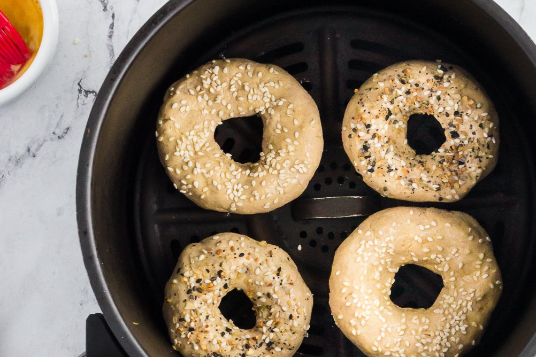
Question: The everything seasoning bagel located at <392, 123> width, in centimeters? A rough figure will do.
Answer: Approximately 8 cm.

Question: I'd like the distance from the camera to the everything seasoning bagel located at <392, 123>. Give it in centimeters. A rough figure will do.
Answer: Estimated at 61 cm.

